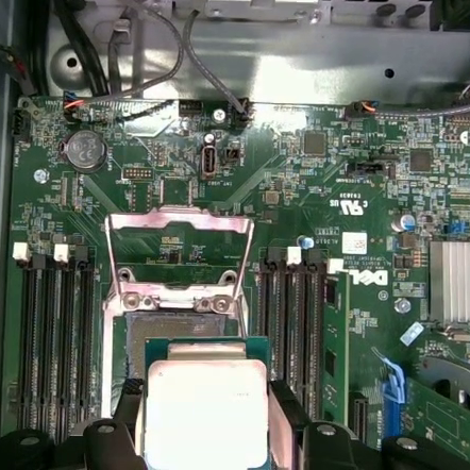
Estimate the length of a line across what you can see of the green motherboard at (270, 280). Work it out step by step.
Actual size ≈ 22.5 cm
Edge pixels: (8, 270), (430, 287)
Size in the image = √((430 - 8)² + (287 - 270)²) = 422 px
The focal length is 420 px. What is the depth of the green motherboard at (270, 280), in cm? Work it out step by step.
Depth = focal length × actual size / size in the image = 420 × 22.5 / 422 = 22.4 cm
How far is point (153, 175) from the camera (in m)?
0.227
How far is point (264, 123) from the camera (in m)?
0.228
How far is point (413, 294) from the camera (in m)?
0.224
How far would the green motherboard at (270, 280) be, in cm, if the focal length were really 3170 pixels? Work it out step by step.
Depth = focal length × actual size / size in the image = 3170 × 22.5 / 422 = 169.0 cm
